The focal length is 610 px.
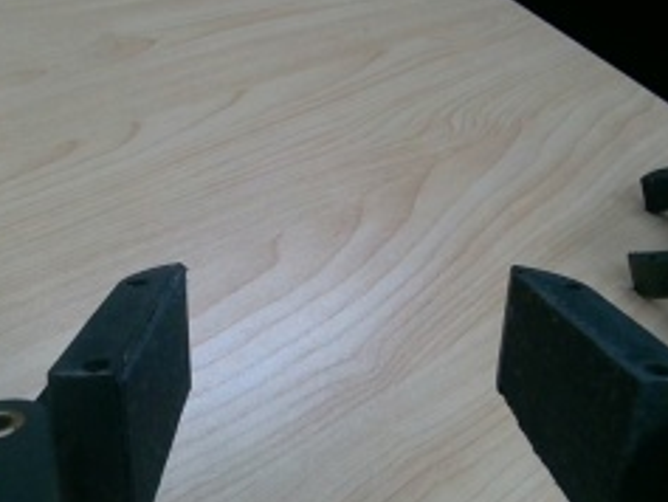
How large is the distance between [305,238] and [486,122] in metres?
0.16

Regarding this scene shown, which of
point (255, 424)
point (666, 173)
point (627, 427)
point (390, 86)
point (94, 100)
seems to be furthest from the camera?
point (390, 86)

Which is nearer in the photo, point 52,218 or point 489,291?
point 52,218

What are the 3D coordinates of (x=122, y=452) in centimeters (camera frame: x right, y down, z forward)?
(-2.5, 2.4, 6.9)

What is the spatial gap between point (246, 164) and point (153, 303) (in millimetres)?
222

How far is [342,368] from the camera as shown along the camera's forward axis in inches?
9.39

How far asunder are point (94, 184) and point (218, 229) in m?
0.06

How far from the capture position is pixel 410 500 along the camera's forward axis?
8.30 inches

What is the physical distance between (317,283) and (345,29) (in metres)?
0.22

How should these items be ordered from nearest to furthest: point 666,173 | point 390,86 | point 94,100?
point 94,100 < point 666,173 < point 390,86

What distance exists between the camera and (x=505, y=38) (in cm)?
45.3

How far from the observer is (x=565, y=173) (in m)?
0.36

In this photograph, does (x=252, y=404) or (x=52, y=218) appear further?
(x=52, y=218)

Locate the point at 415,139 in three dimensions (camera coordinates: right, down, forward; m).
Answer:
(0.045, -0.062, 0.348)

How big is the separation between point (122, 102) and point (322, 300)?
150 mm

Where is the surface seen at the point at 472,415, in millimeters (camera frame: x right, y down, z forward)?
(53, 64, 240)

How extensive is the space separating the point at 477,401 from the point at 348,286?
7.1 cm

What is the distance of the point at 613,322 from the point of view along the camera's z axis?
0.274ft

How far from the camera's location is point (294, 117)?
0.34 meters

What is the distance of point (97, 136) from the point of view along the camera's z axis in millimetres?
288

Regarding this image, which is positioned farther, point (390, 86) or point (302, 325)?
point (390, 86)

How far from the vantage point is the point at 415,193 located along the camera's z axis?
31.8cm

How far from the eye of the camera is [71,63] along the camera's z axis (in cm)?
31.8
